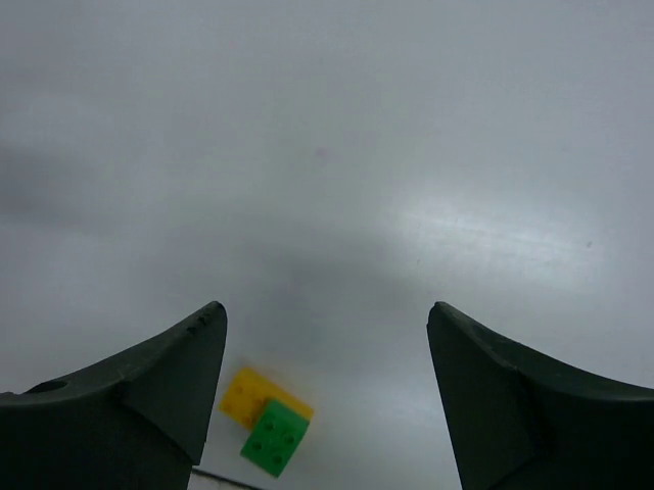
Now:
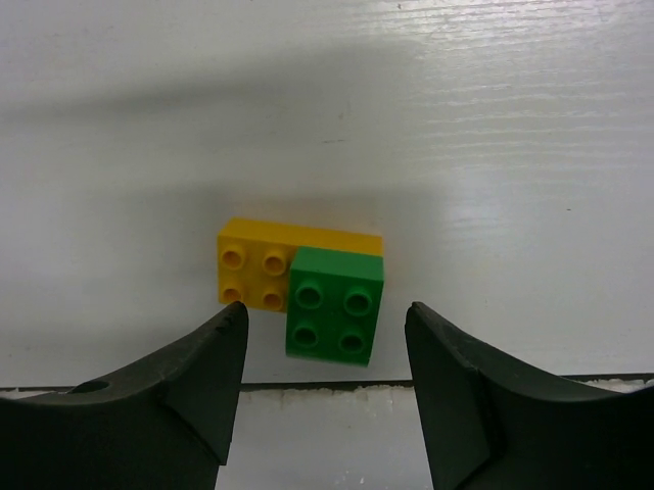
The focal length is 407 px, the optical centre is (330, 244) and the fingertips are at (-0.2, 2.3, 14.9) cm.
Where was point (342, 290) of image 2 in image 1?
[284, 430]
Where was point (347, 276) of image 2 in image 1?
[290, 424]
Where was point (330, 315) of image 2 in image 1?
[271, 439]
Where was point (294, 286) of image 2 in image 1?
[263, 418]
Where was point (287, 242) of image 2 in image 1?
[266, 396]
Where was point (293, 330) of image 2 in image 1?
[251, 440]
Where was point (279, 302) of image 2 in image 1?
[249, 422]
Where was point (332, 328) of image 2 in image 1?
[269, 446]
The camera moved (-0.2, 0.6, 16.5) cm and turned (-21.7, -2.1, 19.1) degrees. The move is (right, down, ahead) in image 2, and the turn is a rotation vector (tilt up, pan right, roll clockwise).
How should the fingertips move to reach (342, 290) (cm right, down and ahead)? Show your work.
Same point in image 1: (284, 430)
Lens distortion: small, but there's too little parallax to triangulate reliably
Estimated depth ≈ 13.3 cm
Right of the camera = (x - centre x) · depth / focal length = (342 - 330) · 13.3 / 407 = 0.4 cm
Down from the camera = (y - centre y) · depth / focal length = (290 - 244) · 13.3 / 407 = 1.5 cm
Offset = (right, down, depth) - fingertips = (0.4, 1.5, 13.3) - (-0.2, 2.3, 14.9) = (0.6, -0.8, -1.6) cm
If I closed now, would that point be between the fingertips? maybe
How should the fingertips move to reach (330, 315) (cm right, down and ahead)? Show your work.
Same point in image 1: (271, 439)
Lens distortion: too large to triangulate
Estimated depth ≈ 13.7 cm
Right of the camera = (x - centre x) · depth / focal length = (330 - 330) · 13.7 / 407 = 0.0 cm
Down from the camera = (y - centre y) · depth / focal length = (315 - 244) · 13.7 / 407 = 2.4 cm
Offset = (right, down, depth) - fingertips = (0.0, 2.4, 13.7) - (-0.2, 2.3, 14.9) = (0.2, 0.1, -1.2) cm
If I closed now, would that point be between the fingertips? yes
